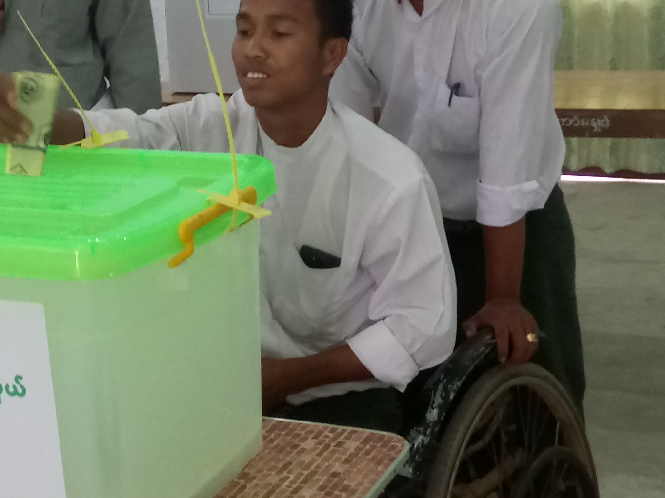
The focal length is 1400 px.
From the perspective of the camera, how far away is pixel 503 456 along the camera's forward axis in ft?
5.81

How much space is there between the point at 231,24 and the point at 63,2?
2.44ft

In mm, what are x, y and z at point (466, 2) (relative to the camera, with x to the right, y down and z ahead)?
(183, -338, 1919)

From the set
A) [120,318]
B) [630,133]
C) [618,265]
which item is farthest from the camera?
[618,265]

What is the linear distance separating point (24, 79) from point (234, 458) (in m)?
0.38

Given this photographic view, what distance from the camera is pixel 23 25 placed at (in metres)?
2.20

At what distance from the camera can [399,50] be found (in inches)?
79.1

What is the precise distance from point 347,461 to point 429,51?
2.78ft

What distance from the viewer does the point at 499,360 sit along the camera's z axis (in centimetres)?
175

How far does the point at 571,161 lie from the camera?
499 cm

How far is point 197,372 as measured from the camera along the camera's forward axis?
1124 millimetres

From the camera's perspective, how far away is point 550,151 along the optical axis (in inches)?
77.1

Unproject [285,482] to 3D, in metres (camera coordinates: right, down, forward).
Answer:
(-0.04, 0.20, 1.23)

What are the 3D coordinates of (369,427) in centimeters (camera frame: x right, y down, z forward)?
(4, 21, 166)

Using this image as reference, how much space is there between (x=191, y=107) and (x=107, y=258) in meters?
0.90

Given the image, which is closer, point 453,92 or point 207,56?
point 453,92

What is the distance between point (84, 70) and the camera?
2269 mm

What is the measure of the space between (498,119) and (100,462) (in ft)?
3.31

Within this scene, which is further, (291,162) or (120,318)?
(291,162)

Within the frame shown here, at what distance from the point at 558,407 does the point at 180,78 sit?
1.61 meters

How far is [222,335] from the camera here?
1159 millimetres

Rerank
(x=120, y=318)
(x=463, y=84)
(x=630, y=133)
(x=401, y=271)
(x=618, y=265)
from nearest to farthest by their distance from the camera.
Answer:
(x=120, y=318) < (x=401, y=271) < (x=463, y=84) < (x=630, y=133) < (x=618, y=265)

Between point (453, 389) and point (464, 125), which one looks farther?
point (464, 125)
